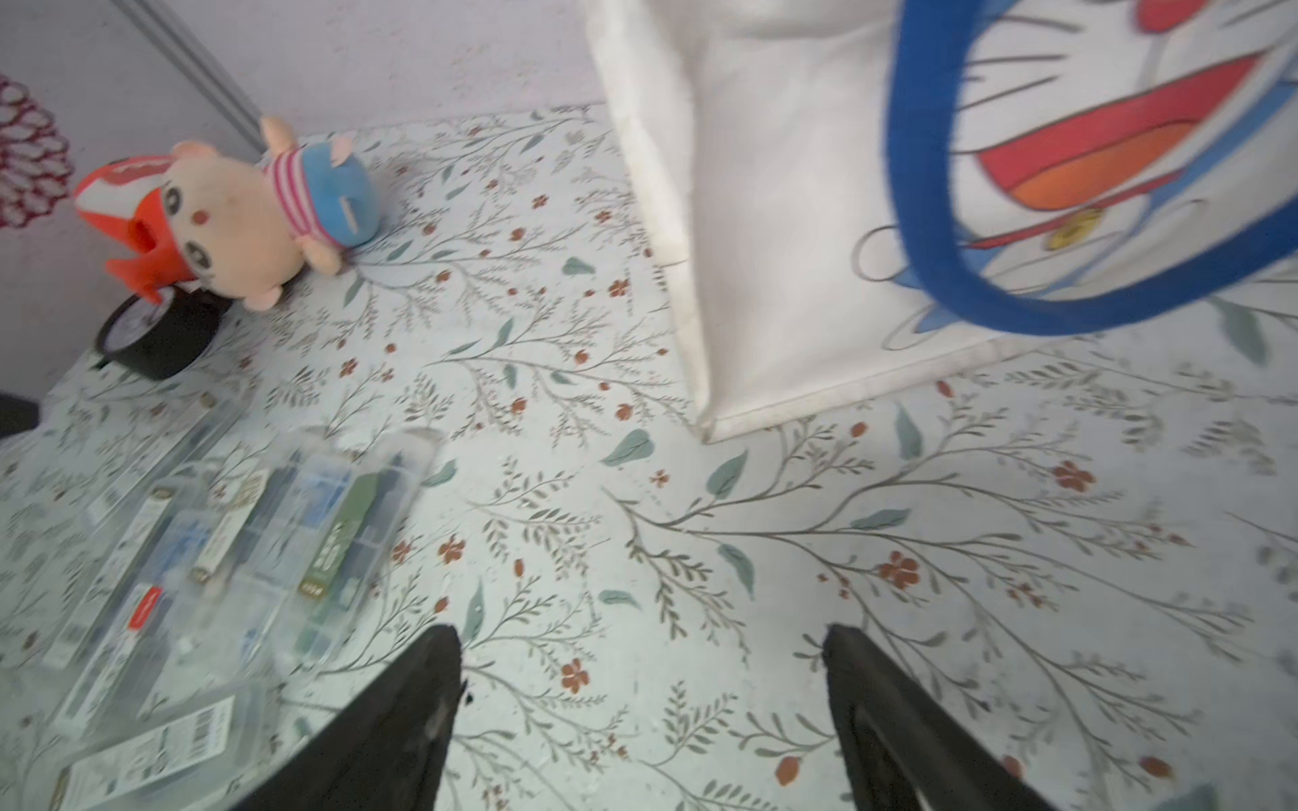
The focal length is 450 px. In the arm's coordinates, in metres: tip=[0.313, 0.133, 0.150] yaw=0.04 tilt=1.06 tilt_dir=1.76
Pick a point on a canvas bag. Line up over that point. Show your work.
Canvas bag: pixel (903, 173)
Where the gripper would land: (728, 686)
Error right in the image ≈ 0.082 m
Error up in the image ≈ 0.119 m
Image right, in the arm's axes = (cos(yaw), sin(yaw)) = (cos(0.04), sin(0.04)) = (0.999, 0.040)
Image up, in the arm's axes = (-sin(yaw), cos(yaw)) = (-0.040, 0.999)
Move = error right * image right + error up * image up = 0.082 * (0.999, 0.040) + 0.119 * (-0.040, 0.999) = (0.077, 0.122) m
Goal = tip + move = (0.313, 0.133) + (0.077, 0.122) = (0.390, 0.255) m
Length of the move = sqrt(0.077^2 + 0.122^2) = 0.144 m
Lined up before the move (within 0.02 m)? 0.144 >= 0.02, so no
